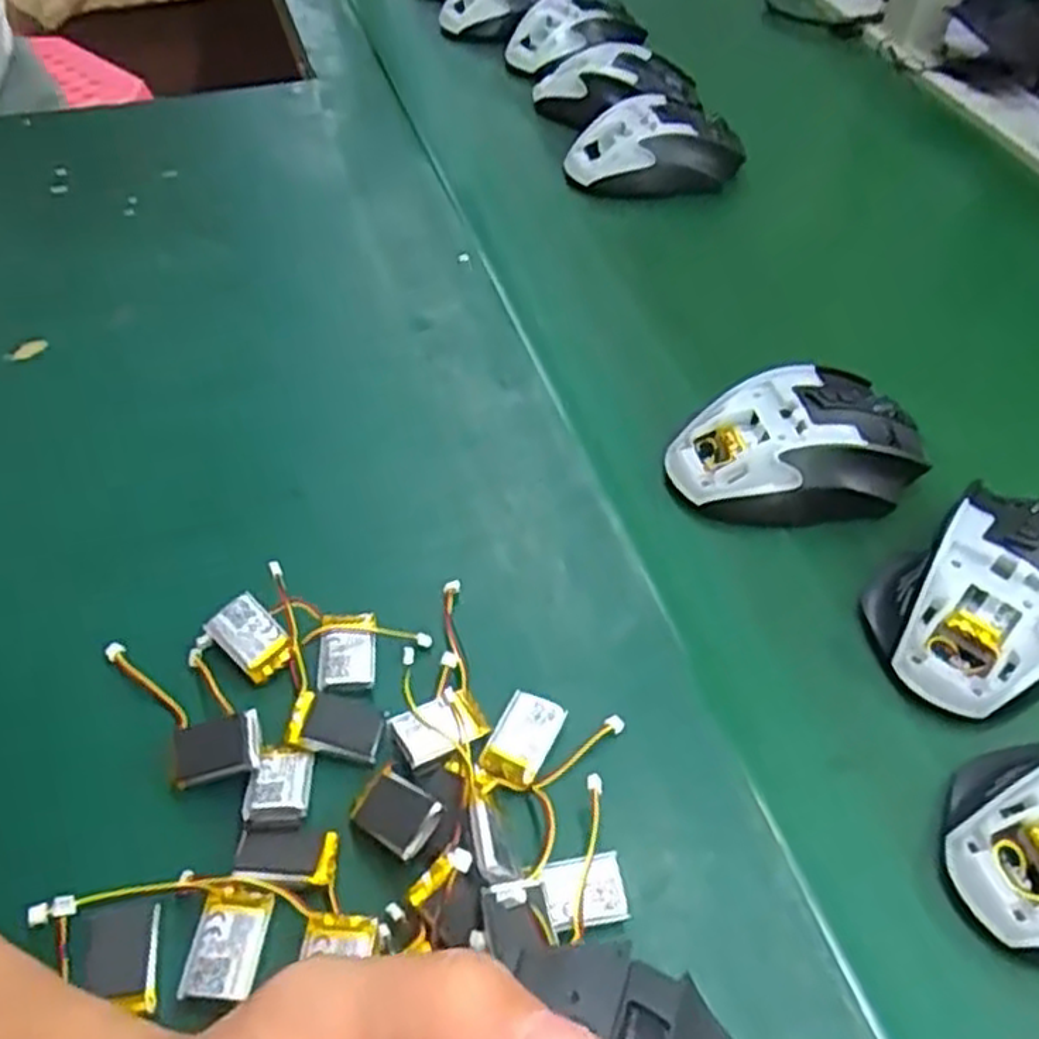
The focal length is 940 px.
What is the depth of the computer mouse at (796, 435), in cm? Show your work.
Edge pixels: (662, 460), (919, 430)
Physical size ≈ 11.6 cm
Size in the image = √((919 − 662)² + (460 − 430)²) = 259 px
Distance = focal length × physical size / size in the image = 940 × 11.6 / 259 = 42.1 cm
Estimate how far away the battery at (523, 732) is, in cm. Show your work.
Edge pixels: (544, 698), (501, 779)
Physical size ≈ 3.2 cm
Size in the image = √((544 − 501)² + (779 − 698)²) = 92 px
Distance = focal length × physical size / size in the image = 940 × 3.2 / 92 = 32.7 cm
